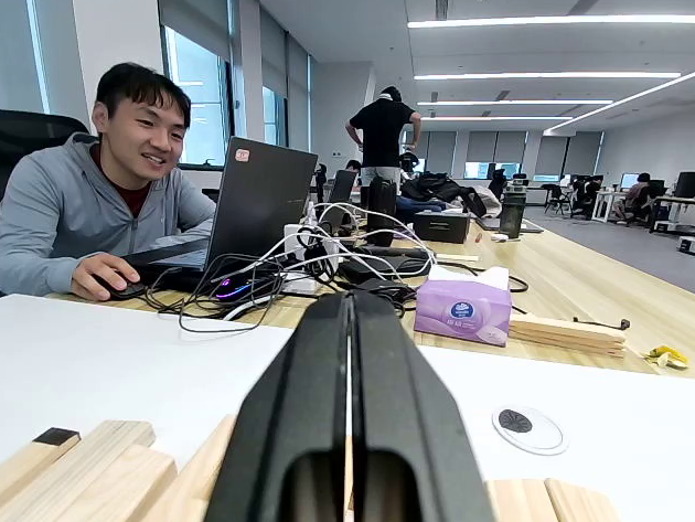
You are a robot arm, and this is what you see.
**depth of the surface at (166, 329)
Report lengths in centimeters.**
44 cm.

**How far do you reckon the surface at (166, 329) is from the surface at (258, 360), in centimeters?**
My estimate is 15 cm.

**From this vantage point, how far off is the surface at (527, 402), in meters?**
Approximately 0.31 m.

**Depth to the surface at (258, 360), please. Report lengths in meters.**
Its depth is about 0.37 m.

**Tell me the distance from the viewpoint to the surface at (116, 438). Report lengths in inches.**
That's 9 in.

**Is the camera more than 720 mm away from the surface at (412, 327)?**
No.

